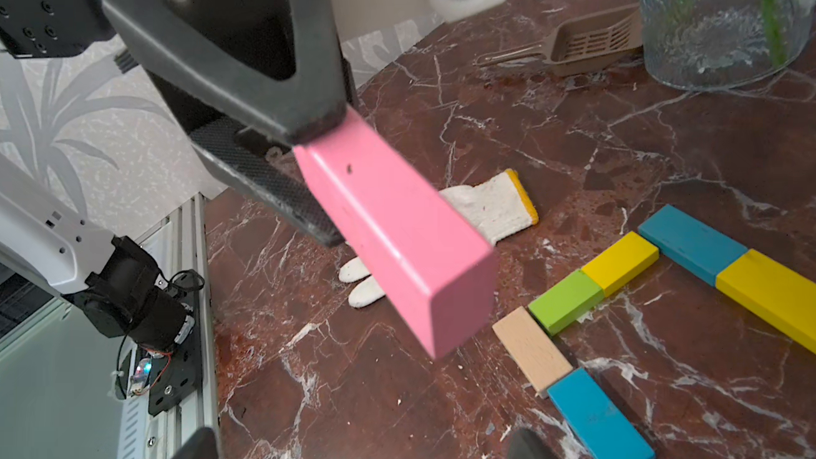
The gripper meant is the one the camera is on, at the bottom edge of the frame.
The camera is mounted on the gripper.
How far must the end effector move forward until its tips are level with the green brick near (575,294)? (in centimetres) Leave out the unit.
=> 20.2
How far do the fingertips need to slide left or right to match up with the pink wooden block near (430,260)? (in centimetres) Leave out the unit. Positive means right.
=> 1.2
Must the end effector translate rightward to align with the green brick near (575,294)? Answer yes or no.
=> Yes
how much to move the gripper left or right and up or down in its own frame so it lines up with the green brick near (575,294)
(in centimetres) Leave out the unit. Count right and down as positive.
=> (16.5, 11.6)
